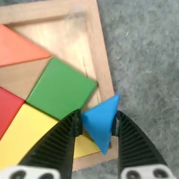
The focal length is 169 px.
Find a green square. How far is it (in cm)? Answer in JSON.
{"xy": [61, 88], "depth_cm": 14.0}
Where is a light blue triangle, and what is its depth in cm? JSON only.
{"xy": [100, 121], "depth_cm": 12.2}
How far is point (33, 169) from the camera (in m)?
0.07
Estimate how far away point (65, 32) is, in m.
0.14
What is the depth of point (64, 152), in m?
0.09
